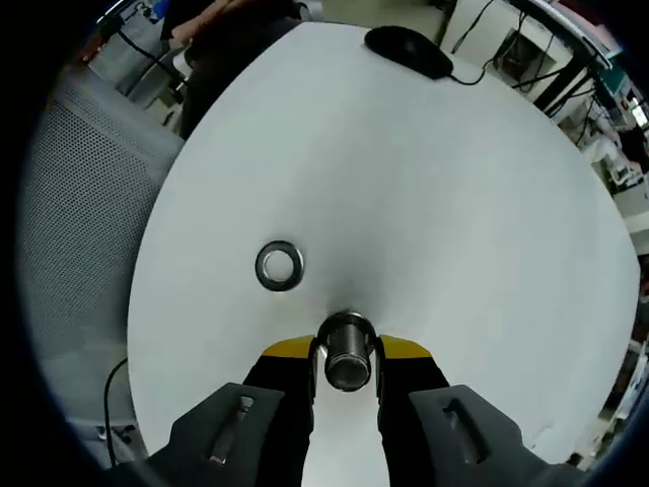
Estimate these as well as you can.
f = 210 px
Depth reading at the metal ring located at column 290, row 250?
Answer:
0.147 metres from the camera.
